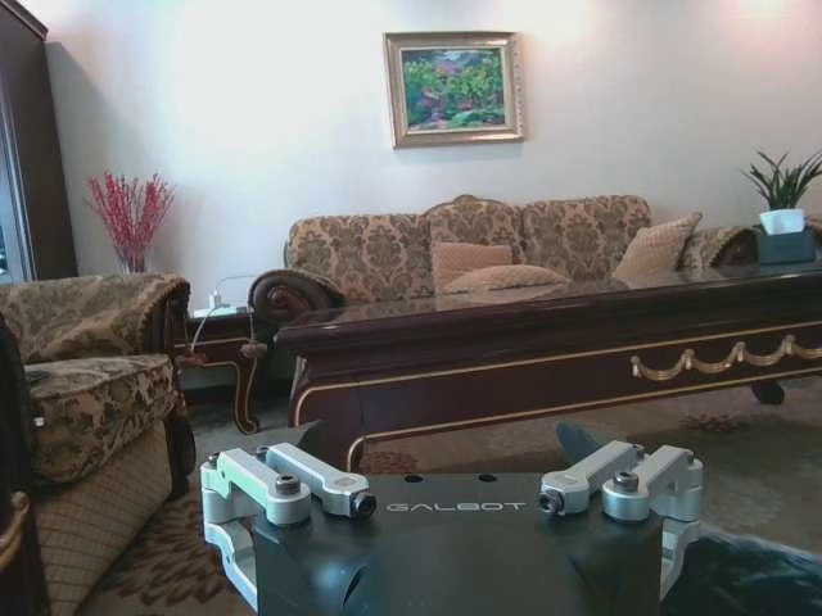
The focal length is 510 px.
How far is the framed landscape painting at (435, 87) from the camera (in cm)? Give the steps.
Physical size ≈ 79.1 cm
Edge pixels: (390, 90), (519, 83)
Size in pixels = √((519 - 390)² + (90 - 83)²) = 129 px
Distance from the camera = focal length · physical size / size in pixels = 510 · 79.1 / 129 = 312.7 cm
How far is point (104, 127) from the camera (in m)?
2.736
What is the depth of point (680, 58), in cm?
322.1
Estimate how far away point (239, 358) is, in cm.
207.2
